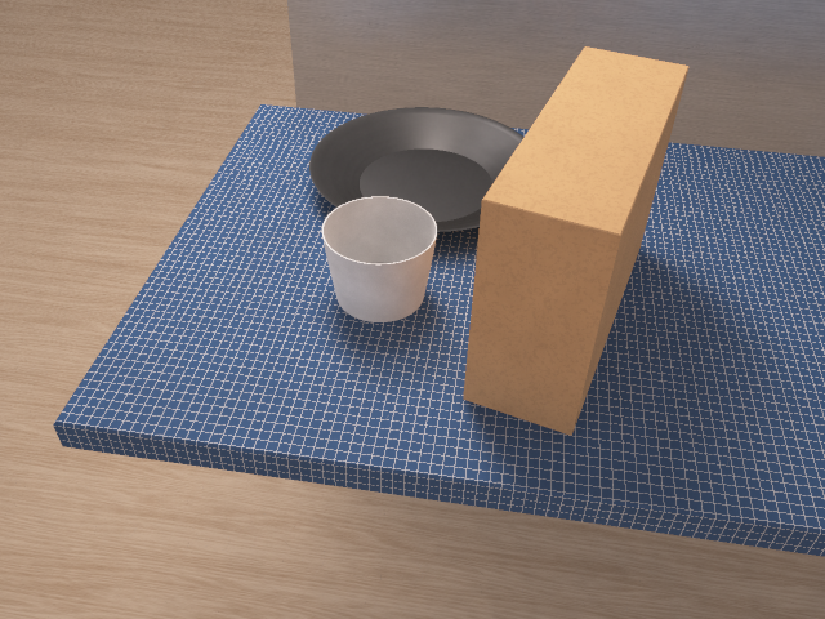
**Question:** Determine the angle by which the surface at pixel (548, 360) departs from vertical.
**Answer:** ~0 degrees

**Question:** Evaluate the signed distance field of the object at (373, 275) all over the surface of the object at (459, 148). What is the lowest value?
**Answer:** ~1.8 centimetres

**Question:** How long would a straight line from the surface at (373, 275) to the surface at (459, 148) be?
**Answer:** ~31.3 centimetres

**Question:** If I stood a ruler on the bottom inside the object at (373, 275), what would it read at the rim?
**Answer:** ~6.7 centimetres

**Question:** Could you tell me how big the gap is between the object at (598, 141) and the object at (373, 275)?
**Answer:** ~6.6 centimetres

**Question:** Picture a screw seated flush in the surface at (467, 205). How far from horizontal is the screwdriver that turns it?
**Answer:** ~89 degrees

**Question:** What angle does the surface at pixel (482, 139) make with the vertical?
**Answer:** ~63 degrees

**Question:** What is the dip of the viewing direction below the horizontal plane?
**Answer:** ~42 degrees

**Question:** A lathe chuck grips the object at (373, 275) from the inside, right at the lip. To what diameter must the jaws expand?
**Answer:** ~9.5 centimetres

